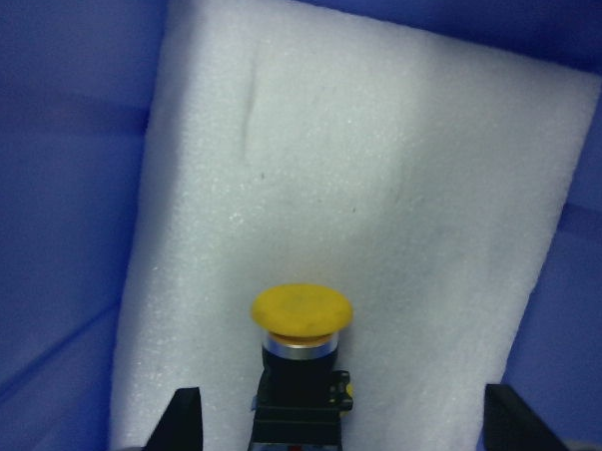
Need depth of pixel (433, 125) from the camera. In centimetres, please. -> 18.5 cm, roughly.
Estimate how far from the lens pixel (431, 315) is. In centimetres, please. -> Estimated at 19.6 cm.
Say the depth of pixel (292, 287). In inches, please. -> Estimated at 7.4 in.
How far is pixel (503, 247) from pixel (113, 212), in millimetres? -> My estimate is 156 mm.
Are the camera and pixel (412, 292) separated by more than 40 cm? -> no
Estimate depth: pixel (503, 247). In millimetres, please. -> The depth is 191 mm.
